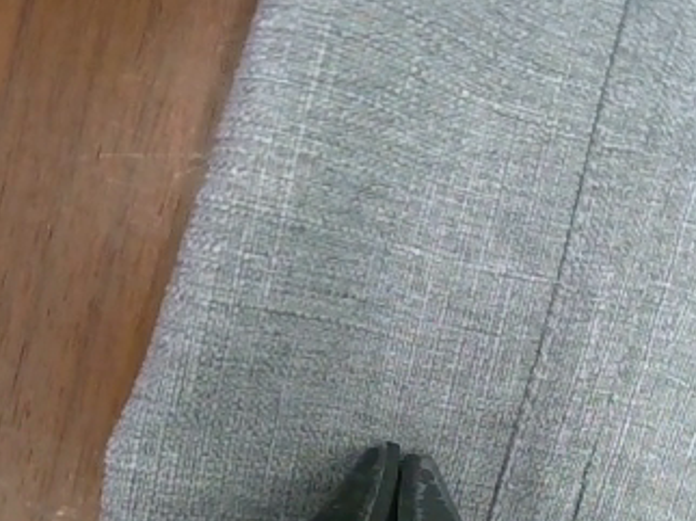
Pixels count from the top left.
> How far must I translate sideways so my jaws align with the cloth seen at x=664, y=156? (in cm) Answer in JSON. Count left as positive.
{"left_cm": -4.8}
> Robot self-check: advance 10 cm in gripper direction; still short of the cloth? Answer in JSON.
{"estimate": false}
